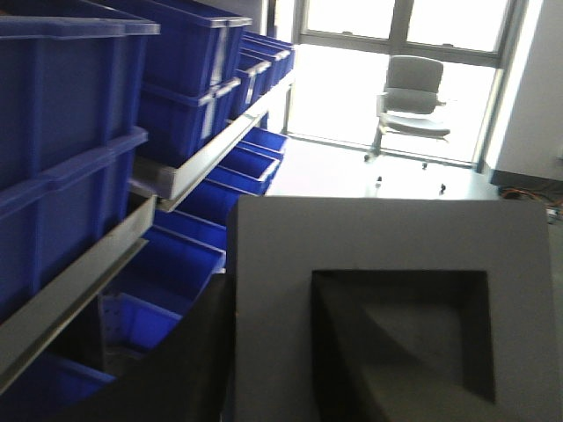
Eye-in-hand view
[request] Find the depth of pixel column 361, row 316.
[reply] 9.0 cm or so.
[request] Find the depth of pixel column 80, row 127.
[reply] 52.2 cm or so.
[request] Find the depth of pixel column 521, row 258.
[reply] 10.9 cm or so.
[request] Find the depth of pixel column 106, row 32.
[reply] 48.5 cm or so.
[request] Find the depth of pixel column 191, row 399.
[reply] 6.8 cm or so.
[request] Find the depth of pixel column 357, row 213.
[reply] 11.2 cm or so.
